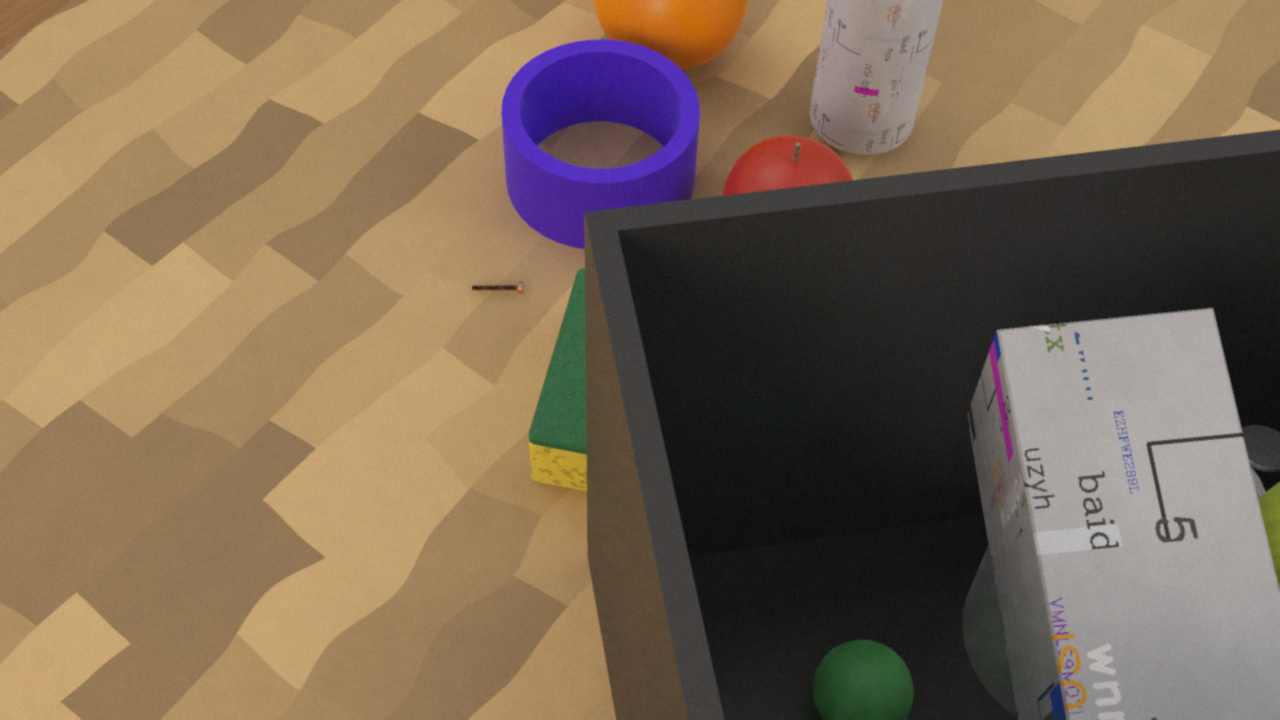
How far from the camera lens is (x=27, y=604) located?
63.5 centimetres

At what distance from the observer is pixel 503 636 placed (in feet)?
2.07

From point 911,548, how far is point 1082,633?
0.21 m

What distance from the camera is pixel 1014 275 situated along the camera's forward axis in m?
0.53

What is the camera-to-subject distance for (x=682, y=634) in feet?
1.29

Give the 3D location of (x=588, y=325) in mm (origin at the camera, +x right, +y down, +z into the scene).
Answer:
(-17, -11, 509)

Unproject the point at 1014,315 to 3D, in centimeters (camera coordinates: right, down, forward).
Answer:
(13.0, -1.5, 54.5)

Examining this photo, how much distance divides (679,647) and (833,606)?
0.26 meters

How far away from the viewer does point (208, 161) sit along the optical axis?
0.78m

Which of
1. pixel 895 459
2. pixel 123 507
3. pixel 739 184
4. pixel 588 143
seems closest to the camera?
pixel 895 459

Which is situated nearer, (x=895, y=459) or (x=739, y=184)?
(x=895, y=459)

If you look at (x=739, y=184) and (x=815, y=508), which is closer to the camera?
(x=815, y=508)

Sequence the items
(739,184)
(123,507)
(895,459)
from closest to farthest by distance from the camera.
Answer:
(895,459), (123,507), (739,184)

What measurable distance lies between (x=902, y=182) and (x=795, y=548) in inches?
8.56

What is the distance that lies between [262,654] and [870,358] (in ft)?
0.89

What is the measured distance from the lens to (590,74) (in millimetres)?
770

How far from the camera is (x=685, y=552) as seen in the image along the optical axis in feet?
1.34

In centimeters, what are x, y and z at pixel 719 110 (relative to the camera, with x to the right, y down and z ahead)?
(4.1, -12.8, 80.4)

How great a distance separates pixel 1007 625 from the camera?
1.686 feet

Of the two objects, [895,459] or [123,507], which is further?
[123,507]

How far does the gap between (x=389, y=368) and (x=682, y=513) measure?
166mm

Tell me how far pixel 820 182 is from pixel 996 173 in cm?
22.0

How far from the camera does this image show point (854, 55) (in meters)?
0.73
